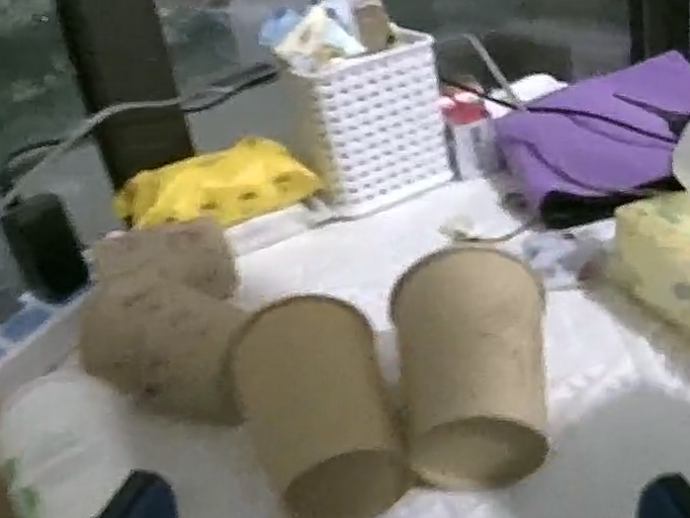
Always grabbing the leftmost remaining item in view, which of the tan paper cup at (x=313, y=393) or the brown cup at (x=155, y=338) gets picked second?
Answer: the tan paper cup
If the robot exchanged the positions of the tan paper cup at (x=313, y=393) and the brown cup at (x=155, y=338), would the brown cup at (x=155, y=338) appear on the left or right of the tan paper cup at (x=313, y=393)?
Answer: right
